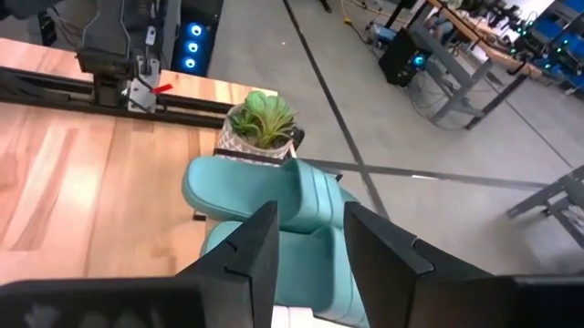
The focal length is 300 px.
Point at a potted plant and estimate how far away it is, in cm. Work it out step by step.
Location: (258, 126)
Edges: (227, 117), (292, 131)
Span in pixels = sqrt((292 - 227)^2 + (131 - 117)^2) = 66 px
Real span: about 12.0 cm
Distance = focal length * real span / span in pixels = 300 * 12.0 / 66 = 54.5 cm
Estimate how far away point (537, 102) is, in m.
4.994
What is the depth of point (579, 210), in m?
2.313
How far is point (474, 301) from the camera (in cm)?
4.5
